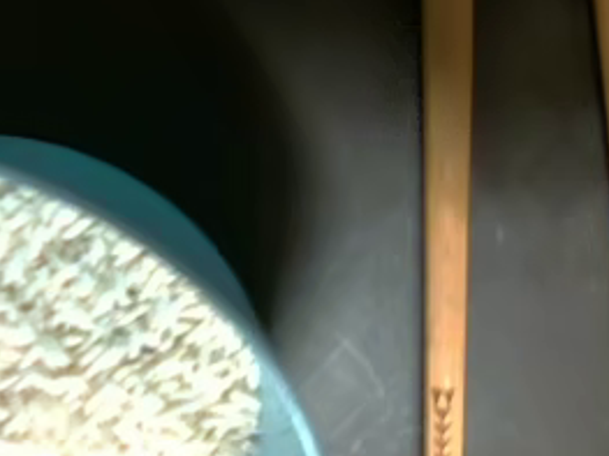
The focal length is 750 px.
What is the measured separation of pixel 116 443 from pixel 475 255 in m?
0.078

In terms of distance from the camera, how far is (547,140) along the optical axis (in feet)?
0.439

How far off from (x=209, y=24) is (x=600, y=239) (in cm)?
7.9

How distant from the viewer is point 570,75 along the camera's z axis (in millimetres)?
130

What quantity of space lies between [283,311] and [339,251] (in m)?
0.016

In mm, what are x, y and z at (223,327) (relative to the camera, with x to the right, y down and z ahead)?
(-15, 19, 138)

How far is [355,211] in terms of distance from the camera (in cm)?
13.8

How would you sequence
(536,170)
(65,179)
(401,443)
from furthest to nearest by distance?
(401,443) > (536,170) > (65,179)

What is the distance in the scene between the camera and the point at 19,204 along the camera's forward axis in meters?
0.128

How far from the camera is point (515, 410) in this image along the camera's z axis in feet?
0.505

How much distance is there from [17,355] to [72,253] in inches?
0.93

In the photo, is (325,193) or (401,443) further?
(401,443)

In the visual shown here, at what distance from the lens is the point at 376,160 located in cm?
13.4

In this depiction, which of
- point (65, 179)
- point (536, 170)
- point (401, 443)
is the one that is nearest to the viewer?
point (65, 179)

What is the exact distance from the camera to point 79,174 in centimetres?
11.9

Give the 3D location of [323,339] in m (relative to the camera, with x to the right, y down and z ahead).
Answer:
(0.003, 0.022, 0.147)

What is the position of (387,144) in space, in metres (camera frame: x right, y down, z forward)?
(0.014, -0.014, 0.133)

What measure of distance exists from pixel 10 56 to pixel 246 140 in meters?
0.043

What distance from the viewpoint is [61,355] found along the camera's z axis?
0.137 meters

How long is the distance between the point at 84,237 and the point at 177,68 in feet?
0.111

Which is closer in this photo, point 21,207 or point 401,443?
point 21,207

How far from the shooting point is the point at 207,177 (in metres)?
0.134
